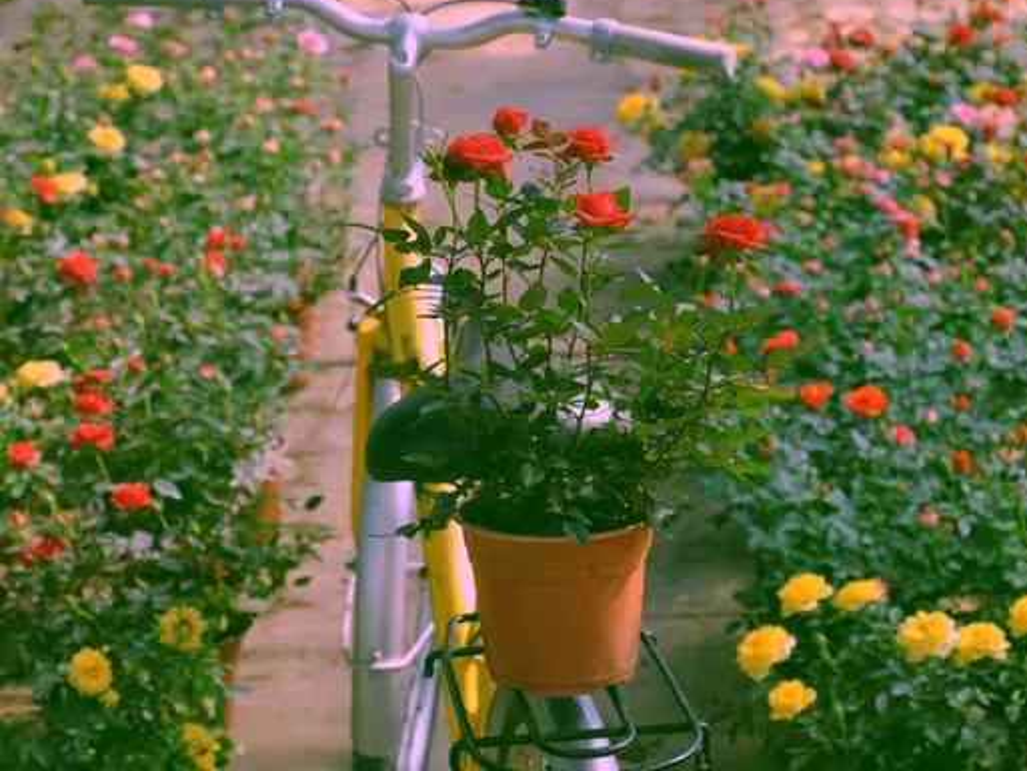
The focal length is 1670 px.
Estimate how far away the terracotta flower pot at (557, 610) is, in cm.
135.8
